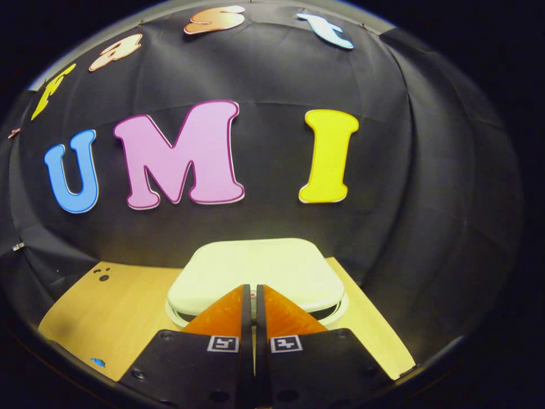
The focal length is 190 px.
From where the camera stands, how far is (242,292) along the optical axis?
130 millimetres

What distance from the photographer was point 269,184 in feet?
1.51

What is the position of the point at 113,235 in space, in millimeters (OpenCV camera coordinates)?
(-554, 120, 447)

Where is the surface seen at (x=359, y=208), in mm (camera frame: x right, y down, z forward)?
(277, 13, 535)

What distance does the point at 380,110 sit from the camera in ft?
1.37

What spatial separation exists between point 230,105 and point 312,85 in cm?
22.0

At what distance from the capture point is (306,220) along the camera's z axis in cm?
52.2

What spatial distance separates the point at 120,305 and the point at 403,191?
106.5 centimetres

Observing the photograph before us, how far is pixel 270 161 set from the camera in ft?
1.42

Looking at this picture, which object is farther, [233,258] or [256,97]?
[256,97]

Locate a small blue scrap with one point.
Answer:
(97, 362)

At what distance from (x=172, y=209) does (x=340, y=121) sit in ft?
1.73

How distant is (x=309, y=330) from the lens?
7.6cm

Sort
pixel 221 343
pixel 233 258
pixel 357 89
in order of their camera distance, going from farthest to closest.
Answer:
pixel 357 89
pixel 233 258
pixel 221 343

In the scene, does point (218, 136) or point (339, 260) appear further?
point (339, 260)

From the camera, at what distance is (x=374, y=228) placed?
579mm

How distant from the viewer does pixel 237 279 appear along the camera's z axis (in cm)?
18.9

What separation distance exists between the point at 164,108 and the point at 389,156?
663mm
